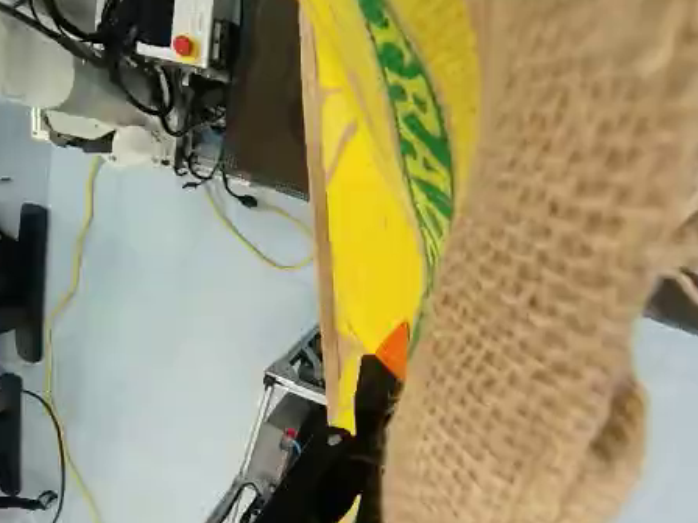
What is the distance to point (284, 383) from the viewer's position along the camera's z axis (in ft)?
2.303

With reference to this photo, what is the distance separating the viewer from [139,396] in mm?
1516

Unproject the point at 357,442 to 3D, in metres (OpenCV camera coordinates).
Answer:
(0.003, 0.063, 0.127)

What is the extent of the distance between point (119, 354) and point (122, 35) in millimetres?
1165

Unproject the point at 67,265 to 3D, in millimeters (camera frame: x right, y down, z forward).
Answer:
(-971, 20, 1487)

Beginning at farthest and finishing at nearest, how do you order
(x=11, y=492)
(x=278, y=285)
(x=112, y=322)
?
(x=11, y=492) → (x=112, y=322) → (x=278, y=285)

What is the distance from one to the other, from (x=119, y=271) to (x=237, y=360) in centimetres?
50.7

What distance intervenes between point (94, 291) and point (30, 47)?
3.575 feet

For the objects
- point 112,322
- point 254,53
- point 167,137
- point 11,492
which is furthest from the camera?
point 11,492

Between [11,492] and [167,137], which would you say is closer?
[167,137]

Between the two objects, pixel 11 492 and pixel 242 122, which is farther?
pixel 11 492

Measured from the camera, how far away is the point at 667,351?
1000 mm

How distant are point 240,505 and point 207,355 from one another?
28.76 inches

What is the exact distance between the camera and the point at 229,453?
4.812ft

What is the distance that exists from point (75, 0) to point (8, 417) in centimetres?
164.4

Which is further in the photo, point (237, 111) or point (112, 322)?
point (112, 322)

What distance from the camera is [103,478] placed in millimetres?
1631

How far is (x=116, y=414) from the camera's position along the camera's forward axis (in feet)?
5.109

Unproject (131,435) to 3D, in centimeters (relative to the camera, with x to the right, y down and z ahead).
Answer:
(-82.4, 67.5, 155.8)

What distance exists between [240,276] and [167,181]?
0.375 m

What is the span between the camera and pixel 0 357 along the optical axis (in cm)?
162.7

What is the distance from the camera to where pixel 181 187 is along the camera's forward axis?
4.269ft

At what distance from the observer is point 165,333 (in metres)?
1.439
